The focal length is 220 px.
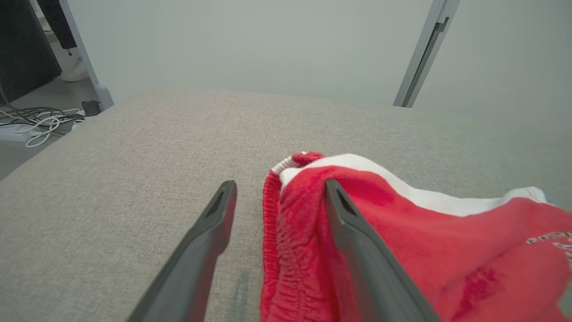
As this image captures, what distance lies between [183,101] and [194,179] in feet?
0.660

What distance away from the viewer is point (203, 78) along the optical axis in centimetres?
65.5

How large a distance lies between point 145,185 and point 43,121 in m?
1.103

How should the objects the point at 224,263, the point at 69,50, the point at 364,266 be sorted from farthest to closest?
the point at 69,50, the point at 224,263, the point at 364,266

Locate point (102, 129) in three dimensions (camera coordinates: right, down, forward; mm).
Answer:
(-241, -33, 285)

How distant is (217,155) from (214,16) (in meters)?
0.486

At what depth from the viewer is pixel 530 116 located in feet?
2.135

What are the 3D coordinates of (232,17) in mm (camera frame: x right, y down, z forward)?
(-134, -350, 554)

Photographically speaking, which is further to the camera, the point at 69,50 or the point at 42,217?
the point at 69,50

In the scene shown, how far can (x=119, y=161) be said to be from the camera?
228mm

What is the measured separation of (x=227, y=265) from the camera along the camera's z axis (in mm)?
153

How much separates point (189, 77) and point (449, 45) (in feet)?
2.382

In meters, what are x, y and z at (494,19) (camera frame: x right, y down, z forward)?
(0.523, -0.339, 0.514)

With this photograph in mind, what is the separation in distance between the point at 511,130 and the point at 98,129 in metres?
0.640

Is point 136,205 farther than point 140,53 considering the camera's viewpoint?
No

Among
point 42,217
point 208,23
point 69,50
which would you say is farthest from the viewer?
point 69,50

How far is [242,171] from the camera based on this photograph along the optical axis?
0.223 meters

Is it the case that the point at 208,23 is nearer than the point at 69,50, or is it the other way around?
the point at 208,23

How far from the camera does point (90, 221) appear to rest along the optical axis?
0.173 meters

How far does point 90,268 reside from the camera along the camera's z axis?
0.481 feet

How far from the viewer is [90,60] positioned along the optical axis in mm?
636

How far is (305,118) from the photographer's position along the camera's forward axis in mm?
323

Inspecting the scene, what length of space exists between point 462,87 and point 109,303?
0.849m
